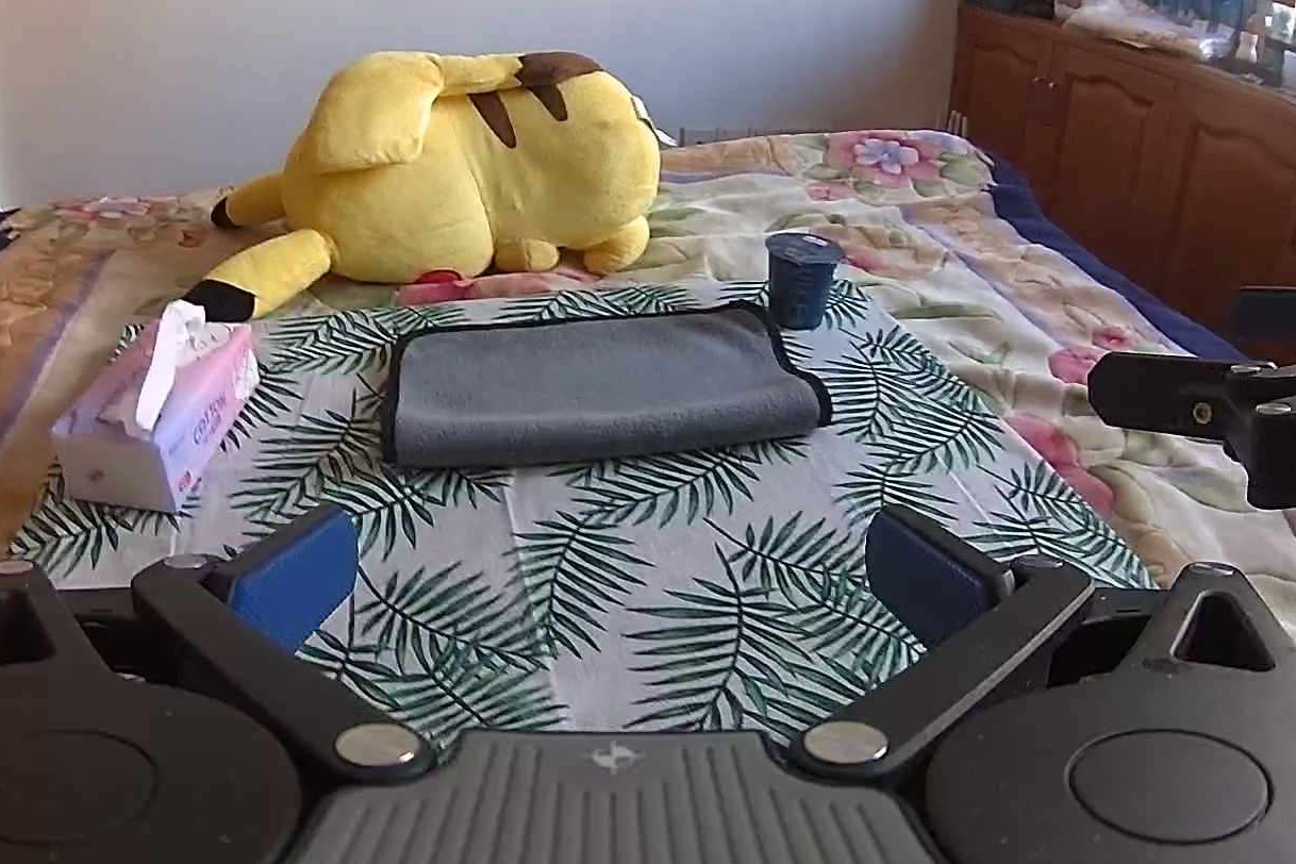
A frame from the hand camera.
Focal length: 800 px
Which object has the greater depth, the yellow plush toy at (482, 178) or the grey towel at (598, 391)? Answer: The yellow plush toy is further away.
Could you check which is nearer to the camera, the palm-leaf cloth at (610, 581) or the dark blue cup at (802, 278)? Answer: That would be the palm-leaf cloth.
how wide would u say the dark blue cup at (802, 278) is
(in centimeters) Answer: 5.6 centimeters or so.
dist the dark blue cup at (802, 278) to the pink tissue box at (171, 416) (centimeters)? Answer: Looks like 47.9 centimeters.
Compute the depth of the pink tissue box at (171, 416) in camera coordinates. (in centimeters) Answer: Depth: 41.7 centimeters.
